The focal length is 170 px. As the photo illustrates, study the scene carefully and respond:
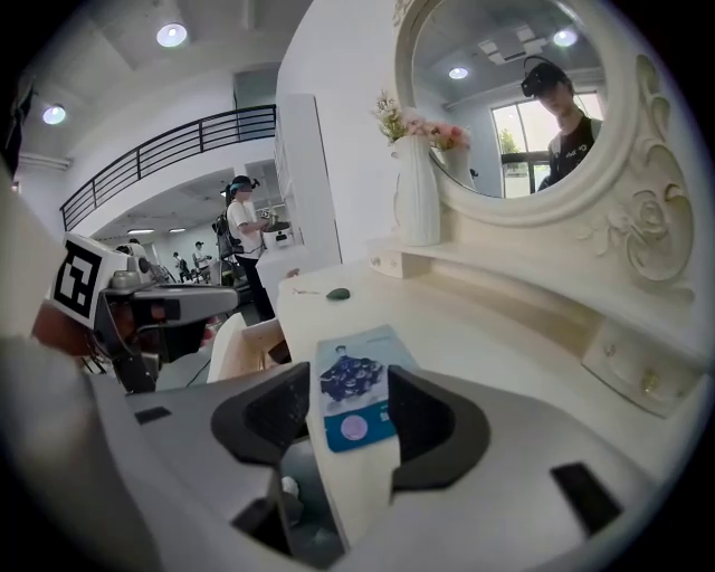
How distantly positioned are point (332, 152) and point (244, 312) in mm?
2235

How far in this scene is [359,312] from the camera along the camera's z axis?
1.042 ft

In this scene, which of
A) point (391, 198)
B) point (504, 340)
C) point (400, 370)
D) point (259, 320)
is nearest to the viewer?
point (400, 370)

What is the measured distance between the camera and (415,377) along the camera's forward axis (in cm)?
7.3

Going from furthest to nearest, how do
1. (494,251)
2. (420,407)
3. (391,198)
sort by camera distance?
(391,198)
(494,251)
(420,407)

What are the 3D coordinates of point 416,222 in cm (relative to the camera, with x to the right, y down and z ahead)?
(14.2, -13.4, 33.9)

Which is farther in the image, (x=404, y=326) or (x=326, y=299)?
(x=326, y=299)

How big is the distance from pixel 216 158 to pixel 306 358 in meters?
3.883

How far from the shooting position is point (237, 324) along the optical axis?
419 millimetres

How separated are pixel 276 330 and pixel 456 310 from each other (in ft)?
1.491

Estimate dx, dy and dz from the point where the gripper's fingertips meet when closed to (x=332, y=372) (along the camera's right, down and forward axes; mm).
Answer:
(-15, 54, 85)

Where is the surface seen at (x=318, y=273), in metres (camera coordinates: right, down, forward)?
(-0.113, -0.042, 0.595)

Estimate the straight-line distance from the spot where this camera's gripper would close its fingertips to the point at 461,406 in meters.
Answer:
0.077

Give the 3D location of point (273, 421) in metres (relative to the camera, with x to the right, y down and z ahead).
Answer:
(-0.035, 0.062, 0.060)

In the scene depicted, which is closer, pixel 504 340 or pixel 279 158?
pixel 504 340

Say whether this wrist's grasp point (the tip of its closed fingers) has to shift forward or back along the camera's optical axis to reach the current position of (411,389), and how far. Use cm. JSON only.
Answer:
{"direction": "back", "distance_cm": 3.9}

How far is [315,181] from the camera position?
101.2 centimetres

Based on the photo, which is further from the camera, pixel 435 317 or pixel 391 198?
pixel 391 198

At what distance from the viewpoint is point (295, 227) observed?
166.2 centimetres

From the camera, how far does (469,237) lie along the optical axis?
313 mm

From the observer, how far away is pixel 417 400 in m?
0.063

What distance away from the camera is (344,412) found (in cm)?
14.2

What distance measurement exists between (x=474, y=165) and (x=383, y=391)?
0.440 meters

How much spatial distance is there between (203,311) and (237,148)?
379.8 centimetres

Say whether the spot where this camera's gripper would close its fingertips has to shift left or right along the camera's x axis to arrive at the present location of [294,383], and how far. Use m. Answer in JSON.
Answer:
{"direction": "left", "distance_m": 0.022}

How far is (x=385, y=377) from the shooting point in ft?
0.563

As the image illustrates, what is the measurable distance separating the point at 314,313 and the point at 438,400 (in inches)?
12.17
